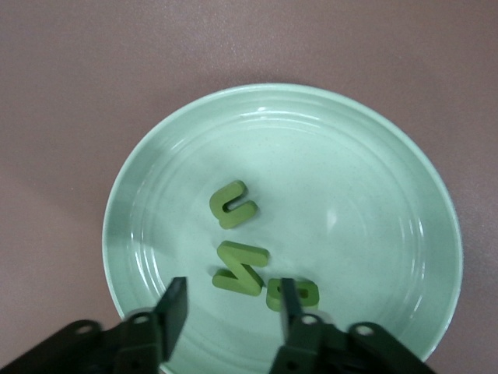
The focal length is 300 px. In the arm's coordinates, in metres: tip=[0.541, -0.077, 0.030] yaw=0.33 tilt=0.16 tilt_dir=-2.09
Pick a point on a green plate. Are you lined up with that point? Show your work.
Green plate: at (389, 171)
Where the gripper would land: (240, 280)
Offset right in the picture ≈ 0.084 m
Offset up in the picture ≈ 0.070 m
Picture right, in the arm's axes = (cos(yaw), sin(yaw)) = (cos(0.33), sin(0.33)) = (0.946, 0.324)
Picture up, in the arm's axes = (-sin(yaw), cos(yaw)) = (-0.324, 0.946)
Move = offset right * picture right + offset up * picture up = 0.084 * (0.946, 0.324) + 0.070 * (-0.324, 0.946) = (0.057, 0.093) m
Target = tip + move = (0.541, -0.077) + (0.057, 0.093) = (0.598, 0.016) m
Distance to move = sqrt(0.057^2 + 0.093^2) = 0.109 m
Lined up (within 0.02 m)? 0.109 >= 0.02, so no
